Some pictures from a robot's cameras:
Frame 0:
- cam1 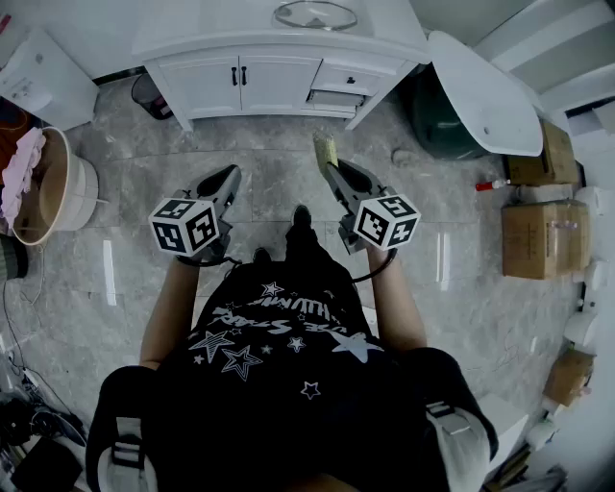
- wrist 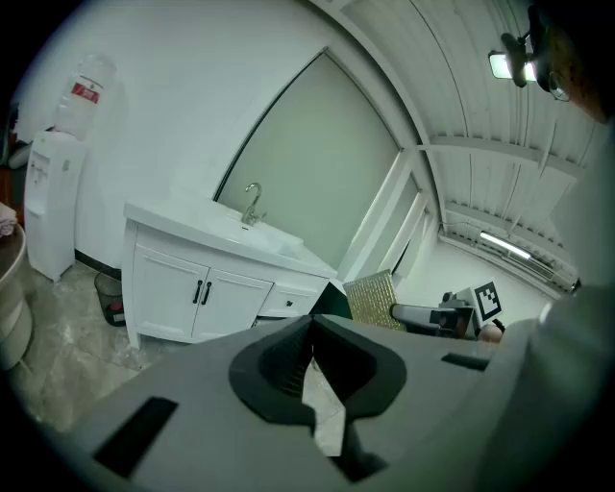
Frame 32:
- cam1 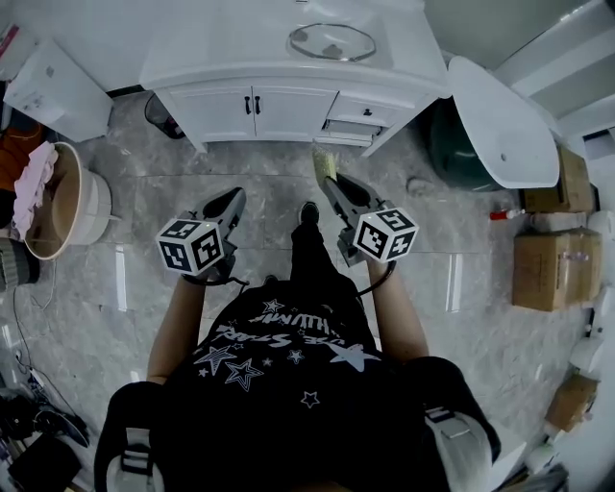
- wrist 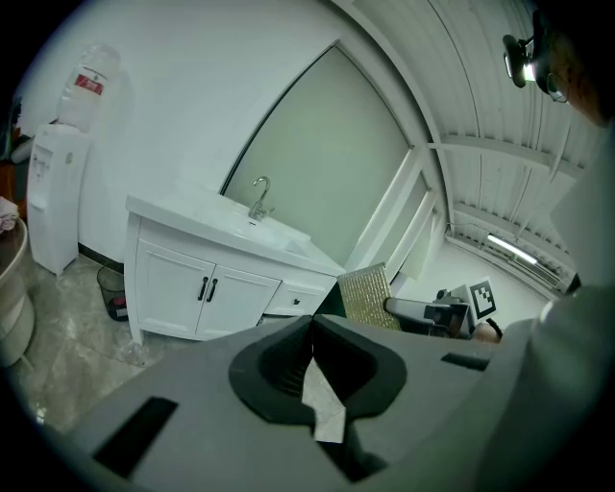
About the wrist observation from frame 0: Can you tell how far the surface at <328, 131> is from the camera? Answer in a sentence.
The distance from the camera to the surface at <328, 131> is 116.2 centimeters.

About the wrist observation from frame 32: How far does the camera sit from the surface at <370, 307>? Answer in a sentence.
Measured from the camera, the surface at <370, 307> is 21.7 centimeters away.

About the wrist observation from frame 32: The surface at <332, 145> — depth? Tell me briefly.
The surface at <332, 145> sits 116.0 centimeters from the camera.

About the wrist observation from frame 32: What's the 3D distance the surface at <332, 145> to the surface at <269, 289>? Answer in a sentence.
A string stretched from the surface at <332, 145> to the surface at <269, 289> would measure 128.9 centimeters.

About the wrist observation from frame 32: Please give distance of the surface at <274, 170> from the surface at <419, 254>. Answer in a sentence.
Measured point to point, the surface at <274, 170> and the surface at <419, 254> are 338.7 centimeters apart.

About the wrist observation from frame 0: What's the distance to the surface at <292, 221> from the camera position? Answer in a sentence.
Relative to the camera, the surface at <292, 221> sits at a depth of 134.6 centimeters.

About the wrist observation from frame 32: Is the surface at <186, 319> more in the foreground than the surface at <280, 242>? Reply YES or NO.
YES

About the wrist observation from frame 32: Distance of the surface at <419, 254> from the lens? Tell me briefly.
The scene depth at the surface at <419, 254> is 282.7 centimeters.

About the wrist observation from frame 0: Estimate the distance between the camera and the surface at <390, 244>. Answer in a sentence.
The surface at <390, 244> has a depth from the camera of 242.4 centimeters.

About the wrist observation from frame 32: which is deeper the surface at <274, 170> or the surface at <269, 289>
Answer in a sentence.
Of the surface at <274, 170> and the surface at <269, 289>, the more distant from the viewpoint is the surface at <274, 170>.

